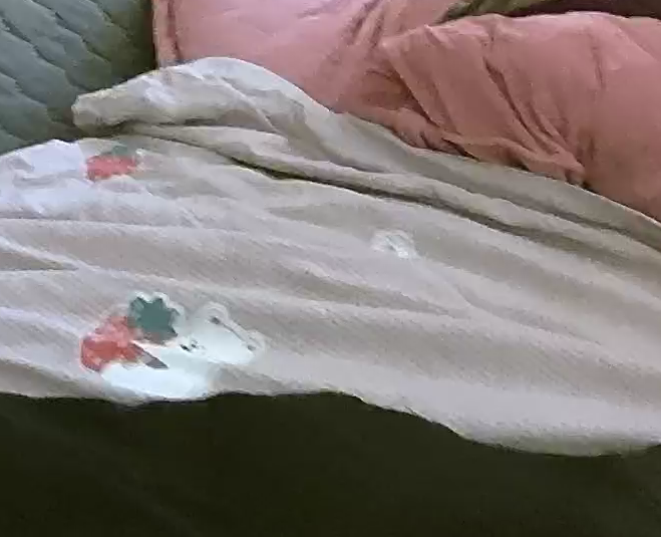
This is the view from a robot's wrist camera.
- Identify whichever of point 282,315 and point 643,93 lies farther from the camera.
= point 643,93
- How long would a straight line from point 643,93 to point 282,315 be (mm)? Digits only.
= 348
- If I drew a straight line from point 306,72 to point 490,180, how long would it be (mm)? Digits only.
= 233
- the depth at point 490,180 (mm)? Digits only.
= 498
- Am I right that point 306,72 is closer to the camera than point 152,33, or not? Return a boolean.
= true
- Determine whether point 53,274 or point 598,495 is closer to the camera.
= point 598,495
